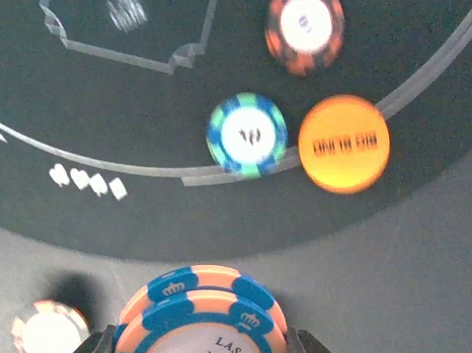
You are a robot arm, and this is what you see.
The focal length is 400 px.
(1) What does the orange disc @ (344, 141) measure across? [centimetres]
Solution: It measures about 4.9 cm.
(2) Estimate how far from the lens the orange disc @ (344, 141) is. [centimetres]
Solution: Close to 21.1 cm.
